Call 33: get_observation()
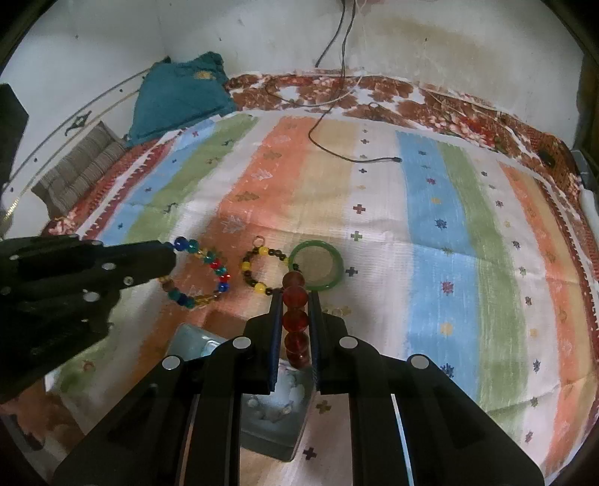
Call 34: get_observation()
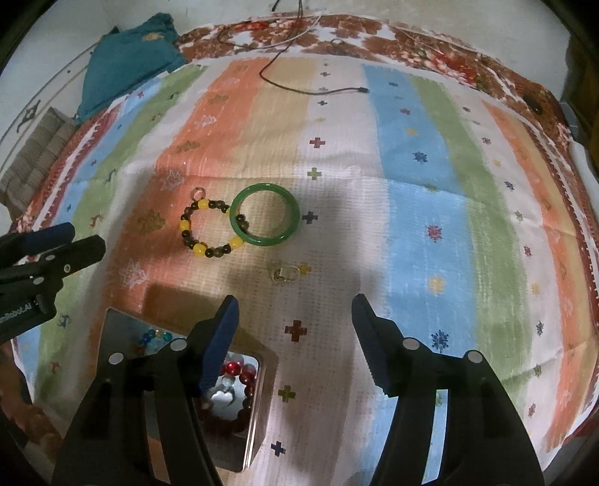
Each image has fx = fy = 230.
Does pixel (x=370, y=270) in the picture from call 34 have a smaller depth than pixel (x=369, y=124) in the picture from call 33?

Yes

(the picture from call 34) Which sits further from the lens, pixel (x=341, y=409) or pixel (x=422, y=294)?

Pixel (x=422, y=294)

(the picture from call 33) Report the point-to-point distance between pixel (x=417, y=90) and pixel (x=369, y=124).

34.9 centimeters

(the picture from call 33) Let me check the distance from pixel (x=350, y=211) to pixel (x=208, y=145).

41.0 centimeters

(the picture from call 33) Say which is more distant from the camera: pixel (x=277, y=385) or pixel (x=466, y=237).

Pixel (x=466, y=237)

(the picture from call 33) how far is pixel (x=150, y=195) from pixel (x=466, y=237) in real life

62.2 centimeters

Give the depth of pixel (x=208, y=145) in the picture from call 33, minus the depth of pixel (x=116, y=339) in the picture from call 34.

38.1 centimeters

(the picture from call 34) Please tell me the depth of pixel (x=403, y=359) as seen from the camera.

6.9 centimeters

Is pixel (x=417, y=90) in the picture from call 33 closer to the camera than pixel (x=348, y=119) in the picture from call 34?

No

